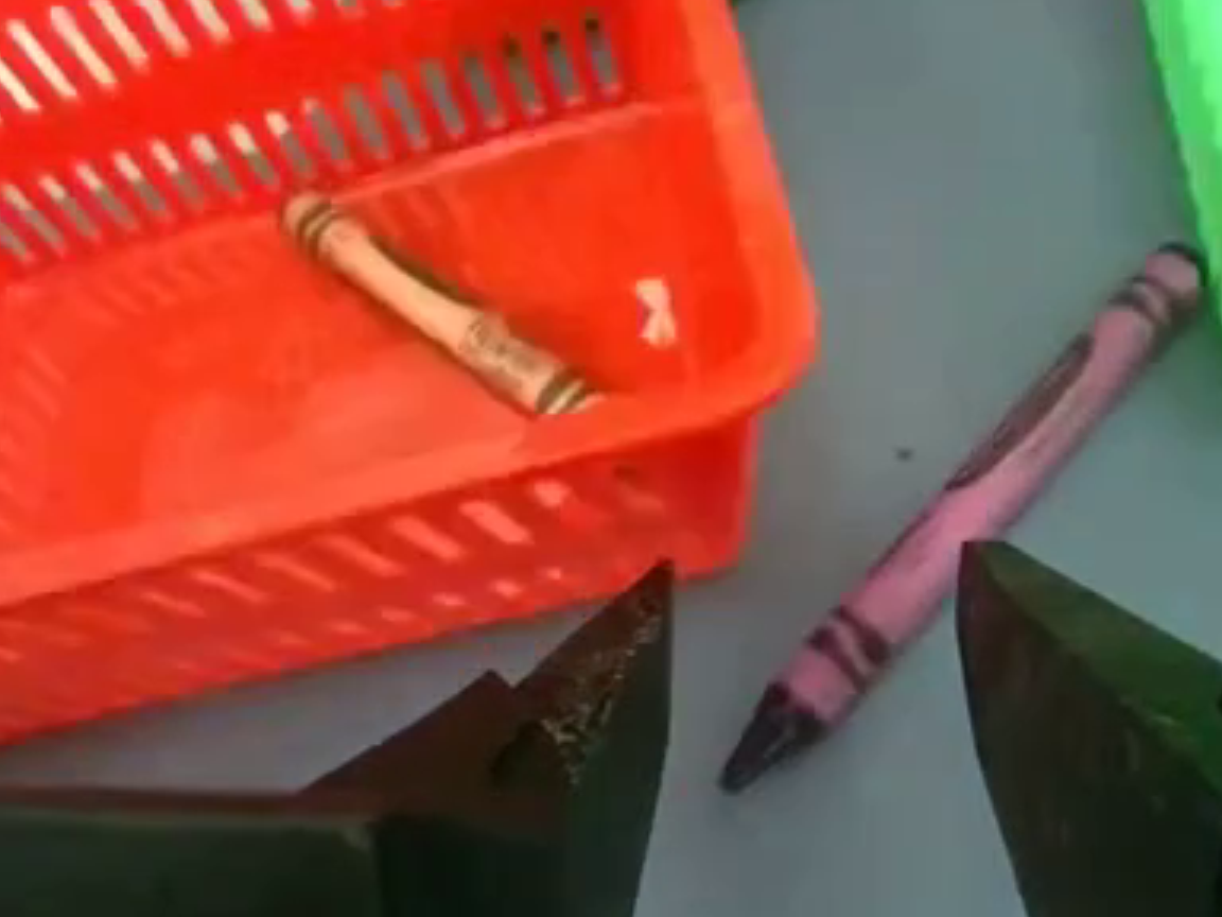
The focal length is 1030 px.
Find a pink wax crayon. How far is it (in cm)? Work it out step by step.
Pixel: (972, 511)
Opposite edges: (728, 788), (1196, 262)
Size in the image = √((1196 − 728)² + (788 − 262)²) = 704 px
Real size ≈ 8.9 cm
Distance from the camera = focal length × real size / size in the image = 1030 × 8.9 / 704 = 13.0 cm
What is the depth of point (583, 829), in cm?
6.6
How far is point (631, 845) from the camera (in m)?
0.083
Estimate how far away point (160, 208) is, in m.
0.181
